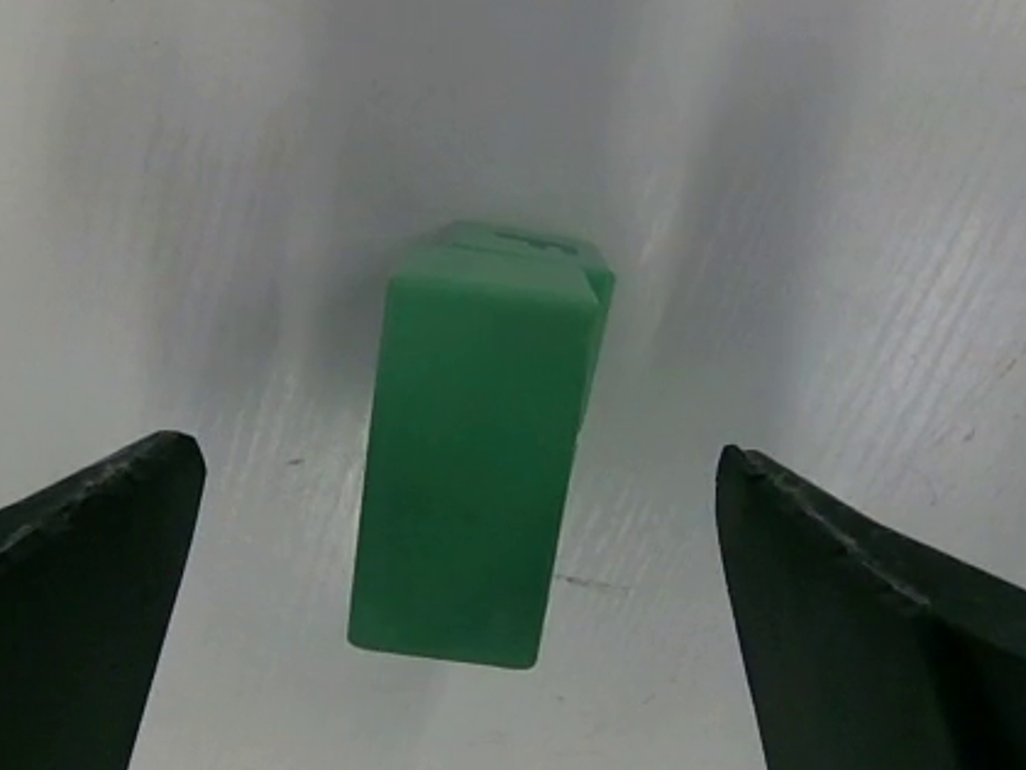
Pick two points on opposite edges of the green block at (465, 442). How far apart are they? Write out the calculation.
Physical span ≈ 2.9 cm
Endpoints: (372, 425), (571, 463)
Span in the image = √((571 - 372)² + (463 - 425)²) = 203 px
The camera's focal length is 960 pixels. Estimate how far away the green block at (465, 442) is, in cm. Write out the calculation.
Distance from the camera = focal length × physical span / span in the image = 960 × 2.9 / 203 = 13.7 cm
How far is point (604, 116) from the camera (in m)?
0.183
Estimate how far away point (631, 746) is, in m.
0.223
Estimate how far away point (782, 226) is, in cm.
18.9
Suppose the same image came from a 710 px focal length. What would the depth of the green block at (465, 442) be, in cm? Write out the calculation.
Distance from the camera = focal length × physical span / span in the image = 710 × 2.9 / 203 = 10.1 cm
